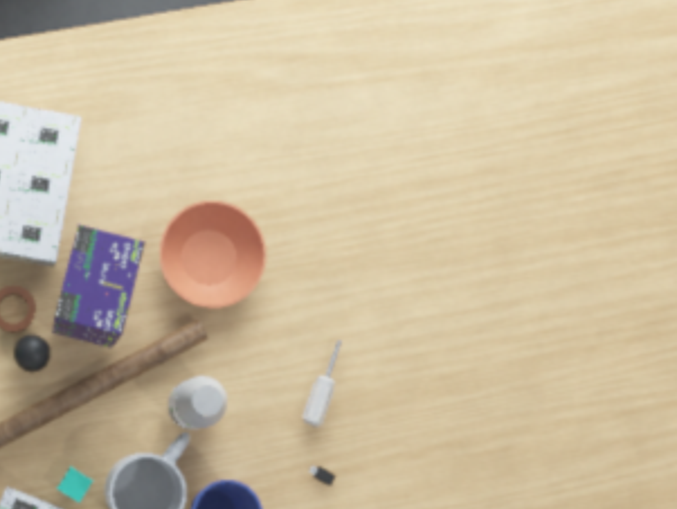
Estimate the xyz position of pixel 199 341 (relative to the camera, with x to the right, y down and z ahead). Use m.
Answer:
(-0.146, 0.091, 1.298)

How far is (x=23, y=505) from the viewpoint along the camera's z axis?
44.07 inches

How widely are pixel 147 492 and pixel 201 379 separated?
0.15 metres

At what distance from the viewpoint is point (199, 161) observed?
135.0 centimetres

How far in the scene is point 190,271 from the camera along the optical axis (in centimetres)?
132.4

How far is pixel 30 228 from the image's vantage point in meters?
1.26

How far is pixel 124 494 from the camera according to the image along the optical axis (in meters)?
1.27

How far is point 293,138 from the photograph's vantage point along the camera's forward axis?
4.526 ft

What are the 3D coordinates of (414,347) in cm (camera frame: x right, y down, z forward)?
(8.2, 10.2, 137.6)

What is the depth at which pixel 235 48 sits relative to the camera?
54.32 inches

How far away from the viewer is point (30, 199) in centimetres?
126.2

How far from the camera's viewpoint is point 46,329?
1281 millimetres

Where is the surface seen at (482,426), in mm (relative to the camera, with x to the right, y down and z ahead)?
(155, 188, 1380)
